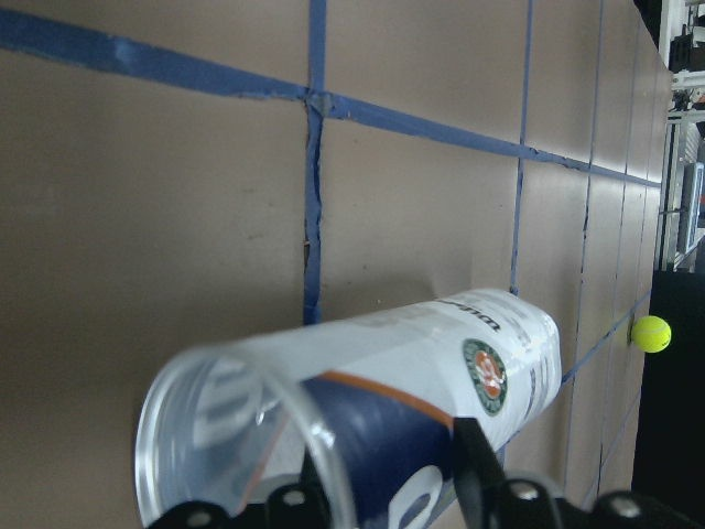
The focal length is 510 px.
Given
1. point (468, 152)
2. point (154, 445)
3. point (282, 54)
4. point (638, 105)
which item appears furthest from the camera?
point (638, 105)

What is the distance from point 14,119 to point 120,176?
2.8 centimetres

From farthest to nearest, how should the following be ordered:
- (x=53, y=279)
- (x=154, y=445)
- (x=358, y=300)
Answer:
(x=358, y=300), (x=154, y=445), (x=53, y=279)

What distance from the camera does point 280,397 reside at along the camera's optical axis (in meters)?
0.124

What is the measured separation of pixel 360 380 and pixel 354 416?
12 mm

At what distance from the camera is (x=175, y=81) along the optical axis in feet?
0.496

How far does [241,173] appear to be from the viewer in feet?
0.574

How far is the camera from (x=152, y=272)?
152mm

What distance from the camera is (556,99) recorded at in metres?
0.451

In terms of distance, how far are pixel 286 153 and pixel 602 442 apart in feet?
2.726

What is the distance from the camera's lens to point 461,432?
0.477ft

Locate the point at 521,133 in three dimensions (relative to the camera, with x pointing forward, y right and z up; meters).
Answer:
(0.390, 0.126, 0.099)

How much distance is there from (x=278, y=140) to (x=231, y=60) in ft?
0.105

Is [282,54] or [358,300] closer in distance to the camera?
[282,54]

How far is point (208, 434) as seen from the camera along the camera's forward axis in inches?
6.34

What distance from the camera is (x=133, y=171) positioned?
14.4cm

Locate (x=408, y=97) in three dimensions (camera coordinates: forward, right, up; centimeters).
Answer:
(25.5, 2.5, 8.3)

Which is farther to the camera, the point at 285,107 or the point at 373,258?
the point at 373,258

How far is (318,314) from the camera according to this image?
21.6cm

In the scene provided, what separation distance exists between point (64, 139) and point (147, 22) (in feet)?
0.137

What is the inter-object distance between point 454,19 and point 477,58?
37 mm

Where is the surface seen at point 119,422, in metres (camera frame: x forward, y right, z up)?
(0.148, -0.069, -0.046)

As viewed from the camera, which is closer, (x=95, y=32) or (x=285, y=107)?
(x=95, y=32)
